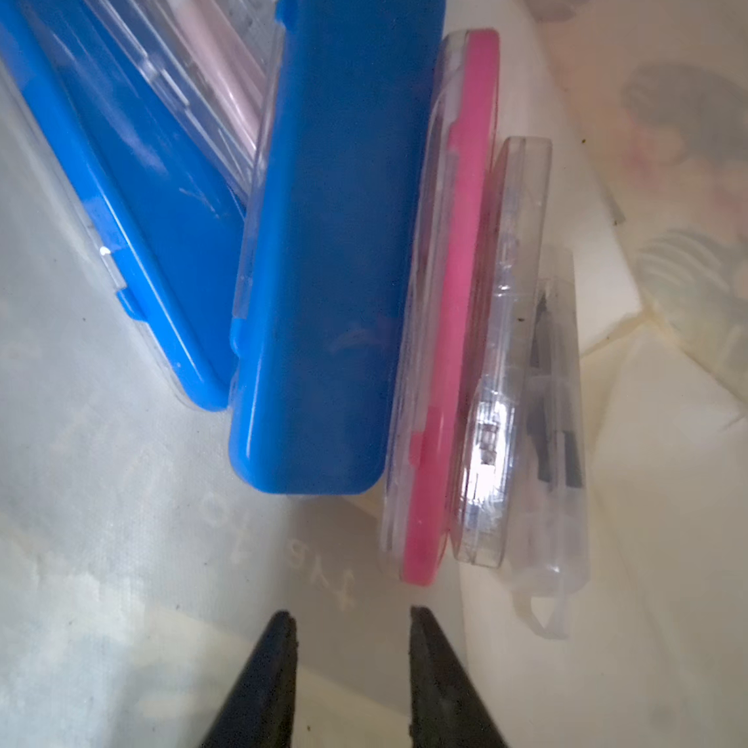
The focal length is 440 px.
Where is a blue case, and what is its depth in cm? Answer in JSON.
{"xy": [161, 205], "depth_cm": 12.6}
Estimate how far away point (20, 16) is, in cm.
10.8
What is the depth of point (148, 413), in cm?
13.6
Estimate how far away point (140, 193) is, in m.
0.123
